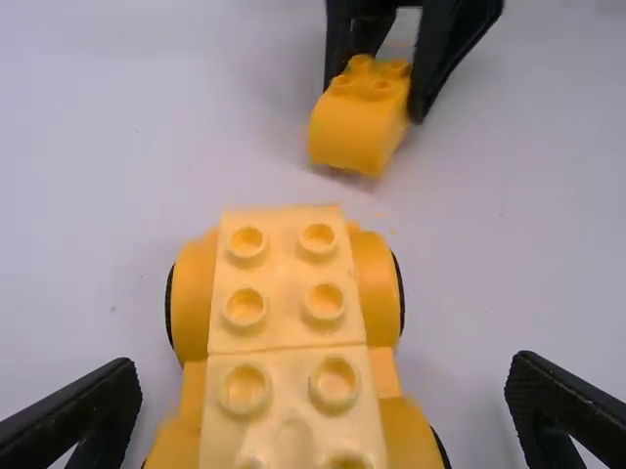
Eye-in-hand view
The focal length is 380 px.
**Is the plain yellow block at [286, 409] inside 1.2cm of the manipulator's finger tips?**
no

